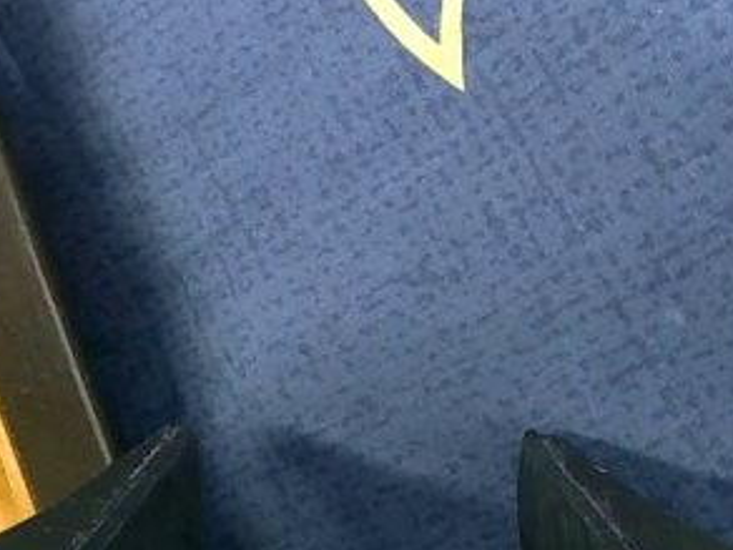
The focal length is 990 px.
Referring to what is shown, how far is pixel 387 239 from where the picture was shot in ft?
0.51

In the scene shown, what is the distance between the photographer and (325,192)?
6.26 inches

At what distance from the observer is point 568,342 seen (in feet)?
0.48

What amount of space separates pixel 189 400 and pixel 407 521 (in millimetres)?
42

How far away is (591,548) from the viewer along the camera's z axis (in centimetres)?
10.0

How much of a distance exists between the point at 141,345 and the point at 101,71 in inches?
1.90

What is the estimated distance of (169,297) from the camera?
0.17 meters

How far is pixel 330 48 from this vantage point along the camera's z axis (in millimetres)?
159

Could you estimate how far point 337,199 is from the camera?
0.519 feet

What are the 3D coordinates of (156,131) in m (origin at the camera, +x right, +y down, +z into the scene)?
(-0.036, -0.024, 0.170)

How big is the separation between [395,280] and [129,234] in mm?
49

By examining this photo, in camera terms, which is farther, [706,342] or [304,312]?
[304,312]

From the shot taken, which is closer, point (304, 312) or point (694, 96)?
point (694, 96)

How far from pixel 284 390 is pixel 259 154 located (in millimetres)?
39

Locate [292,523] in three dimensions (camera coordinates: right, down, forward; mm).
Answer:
(-12, 41, 160)

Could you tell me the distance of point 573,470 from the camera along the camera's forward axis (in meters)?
0.12

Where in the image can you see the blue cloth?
(636, 192)
